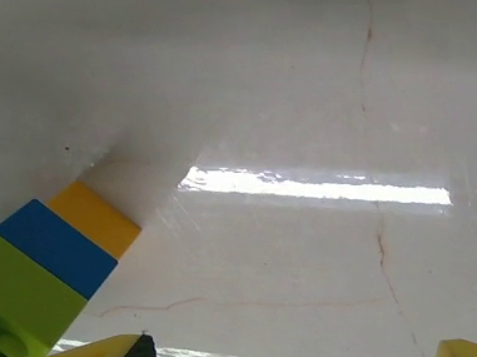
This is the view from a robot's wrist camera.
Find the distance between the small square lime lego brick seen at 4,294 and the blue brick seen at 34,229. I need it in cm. 2.6 centimeters.
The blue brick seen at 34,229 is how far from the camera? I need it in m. 0.161 meters.
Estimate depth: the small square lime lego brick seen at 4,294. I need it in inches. 5.6 inches.
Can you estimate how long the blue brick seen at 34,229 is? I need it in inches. 1.4 inches.
